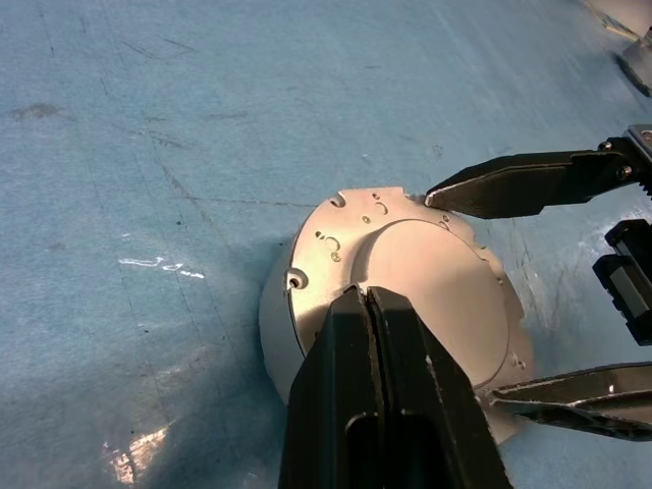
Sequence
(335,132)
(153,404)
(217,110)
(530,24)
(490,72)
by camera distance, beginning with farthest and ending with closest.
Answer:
(530,24) > (490,72) > (335,132) > (217,110) > (153,404)

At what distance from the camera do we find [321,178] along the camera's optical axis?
184 millimetres

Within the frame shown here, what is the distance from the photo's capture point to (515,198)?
0.520ft

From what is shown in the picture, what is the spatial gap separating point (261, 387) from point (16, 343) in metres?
0.068

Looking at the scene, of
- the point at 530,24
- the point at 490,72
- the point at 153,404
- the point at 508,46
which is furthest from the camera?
the point at 530,24

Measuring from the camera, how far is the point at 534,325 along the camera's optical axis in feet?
0.718

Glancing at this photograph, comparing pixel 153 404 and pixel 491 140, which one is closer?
pixel 153 404

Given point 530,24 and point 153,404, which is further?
point 530,24

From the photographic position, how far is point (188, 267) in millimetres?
134

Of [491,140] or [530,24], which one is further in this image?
[530,24]

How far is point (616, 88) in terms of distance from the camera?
0.492 m

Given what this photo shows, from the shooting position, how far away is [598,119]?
412 millimetres

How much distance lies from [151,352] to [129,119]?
8.4 centimetres

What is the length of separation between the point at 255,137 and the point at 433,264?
3.72 inches

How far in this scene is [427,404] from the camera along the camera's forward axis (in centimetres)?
6.2

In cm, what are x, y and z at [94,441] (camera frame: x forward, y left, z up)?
(10.3, 6.0, -5.1)

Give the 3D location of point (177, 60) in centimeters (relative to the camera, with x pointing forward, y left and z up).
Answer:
(16.7, 6.2, 7.8)

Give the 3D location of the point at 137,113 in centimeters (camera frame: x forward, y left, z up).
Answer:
(14.7, 7.0, 4.9)

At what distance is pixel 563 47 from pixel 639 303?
1.397 feet

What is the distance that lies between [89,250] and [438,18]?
0.317 metres

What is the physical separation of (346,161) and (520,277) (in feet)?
0.398

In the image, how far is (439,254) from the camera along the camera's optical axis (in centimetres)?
12.8

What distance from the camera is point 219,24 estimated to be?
0.189 metres
